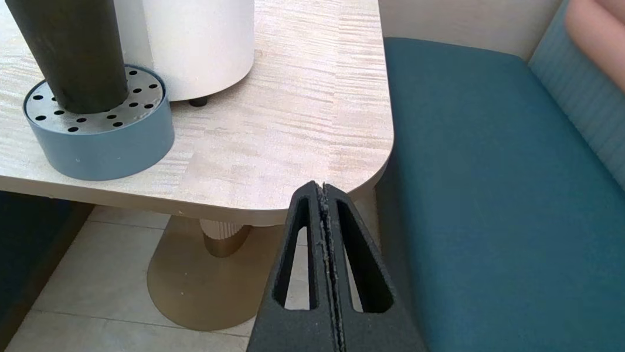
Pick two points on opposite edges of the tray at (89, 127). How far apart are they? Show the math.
Real size ~ 11.1 cm
Edge pixels: (37, 138), (170, 112)
Apparent size = sqrt((170 - 37)**2 + (138 - 112)**2) = 136 px
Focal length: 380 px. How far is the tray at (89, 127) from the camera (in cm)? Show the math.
Depth = focal length * real size / apparent size = 380 * 11.1 / 136 = 31.0 cm
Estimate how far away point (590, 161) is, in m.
0.835
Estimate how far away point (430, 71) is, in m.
1.068
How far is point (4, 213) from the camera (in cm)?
81.5
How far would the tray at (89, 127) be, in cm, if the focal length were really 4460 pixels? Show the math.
Depth = focal length * real size / apparent size = 4460 * 11.1 / 136 = 364.0 cm
